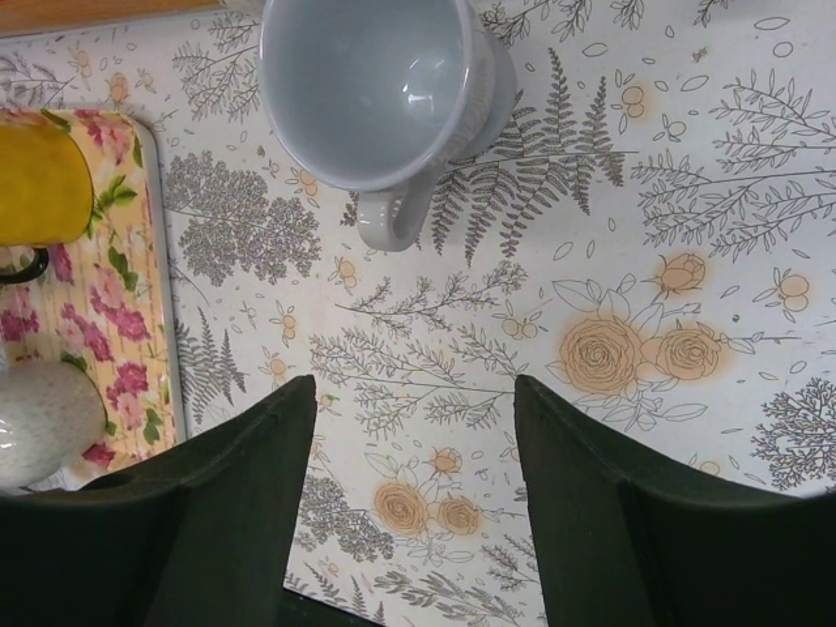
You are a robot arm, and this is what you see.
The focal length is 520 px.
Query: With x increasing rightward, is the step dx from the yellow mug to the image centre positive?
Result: yes
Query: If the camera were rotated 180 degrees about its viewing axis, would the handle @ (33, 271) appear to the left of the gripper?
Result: no
